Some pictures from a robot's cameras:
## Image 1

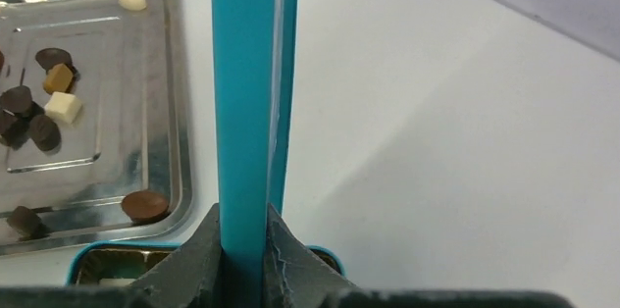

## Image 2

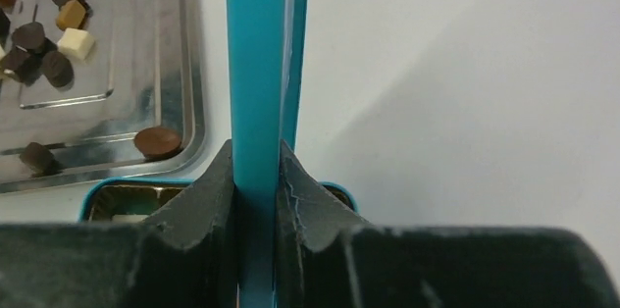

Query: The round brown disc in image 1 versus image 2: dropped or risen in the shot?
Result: Dropped
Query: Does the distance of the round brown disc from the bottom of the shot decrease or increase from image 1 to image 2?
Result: Increase
